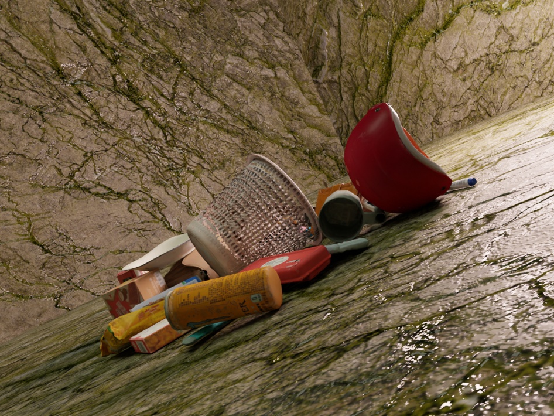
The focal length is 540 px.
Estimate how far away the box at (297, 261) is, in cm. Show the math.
Opposite edges: (241, 271), (369, 242)
Actual span ~ 21.1 cm
Span in pixels = sqrt((369 - 241)**2 + (271 - 242)**2) = 131 px
Depth = focal length * actual span / span in pixels = 540 * 21.1 / 131 = 87.0 cm
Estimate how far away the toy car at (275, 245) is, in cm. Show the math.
Opposite edges: (256, 258), (293, 249)
Actual span ~ 8.8 cm
Span in pixels = sqrt((293 - 256)**2 + (258 - 249)**2) = 38 px
Depth = focal length * actual span / span in pixels = 540 * 8.8 / 38 = 125.1 cm
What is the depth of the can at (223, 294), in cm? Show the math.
Opposite edges: (164, 311), (281, 286)
Actual span ~ 15.8 cm
Span in pixels = sqrt((281 - 164)**2 + (311 - 286)**2) = 120 px
Depth = focal length * actual span / span in pixels = 540 * 15.8 / 120 = 71.1 cm
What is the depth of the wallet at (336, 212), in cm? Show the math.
Opposite edges: (339, 183), (339, 241)
Actual span ~ 12.3 cm
Span in pixels = 241 - 183 = 58 px
Depth = focal length * actual span / span in pixels = 540 * 12.3 / 58 = 114.5 cm
